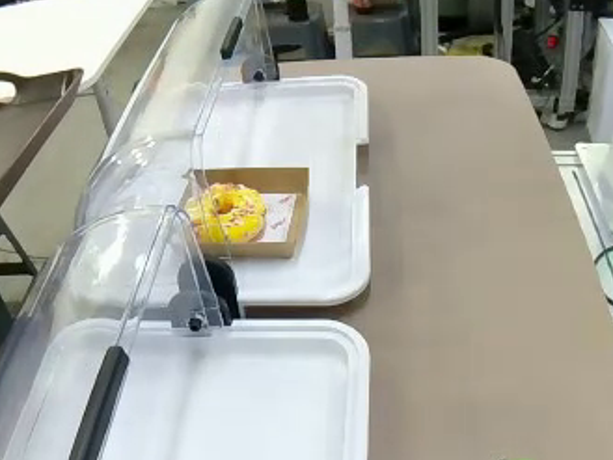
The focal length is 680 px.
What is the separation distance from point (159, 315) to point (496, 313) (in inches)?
12.75

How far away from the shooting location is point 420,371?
0.59 m

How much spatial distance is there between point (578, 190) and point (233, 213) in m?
0.59

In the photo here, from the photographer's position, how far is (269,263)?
0.69 m

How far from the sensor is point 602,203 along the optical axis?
38.34 inches

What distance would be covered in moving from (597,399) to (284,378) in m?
0.28

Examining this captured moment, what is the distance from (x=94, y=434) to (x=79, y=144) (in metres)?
2.46

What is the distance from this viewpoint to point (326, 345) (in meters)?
0.60

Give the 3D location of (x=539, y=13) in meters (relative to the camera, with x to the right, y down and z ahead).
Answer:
(0.921, -0.859, 2.472)

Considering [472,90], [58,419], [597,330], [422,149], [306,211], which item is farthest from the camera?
[472,90]

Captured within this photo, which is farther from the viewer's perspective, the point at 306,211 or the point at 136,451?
the point at 306,211

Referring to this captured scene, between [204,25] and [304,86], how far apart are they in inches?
10.16

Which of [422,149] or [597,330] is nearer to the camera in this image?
[597,330]

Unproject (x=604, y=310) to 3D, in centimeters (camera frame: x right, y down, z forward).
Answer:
(29.9, 7.4, 62.7)

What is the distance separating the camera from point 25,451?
0.35 meters

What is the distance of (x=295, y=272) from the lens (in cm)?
68.0

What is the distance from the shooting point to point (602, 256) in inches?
35.25

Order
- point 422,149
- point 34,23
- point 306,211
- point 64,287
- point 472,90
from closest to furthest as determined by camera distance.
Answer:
point 64,287 → point 306,211 → point 422,149 → point 472,90 → point 34,23

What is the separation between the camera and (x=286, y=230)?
2.422ft

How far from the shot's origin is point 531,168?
81.0 centimetres

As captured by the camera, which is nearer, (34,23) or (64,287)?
(64,287)

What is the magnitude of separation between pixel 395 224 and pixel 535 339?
0.21 m

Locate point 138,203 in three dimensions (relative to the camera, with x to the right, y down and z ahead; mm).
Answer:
(-134, -22, 530)
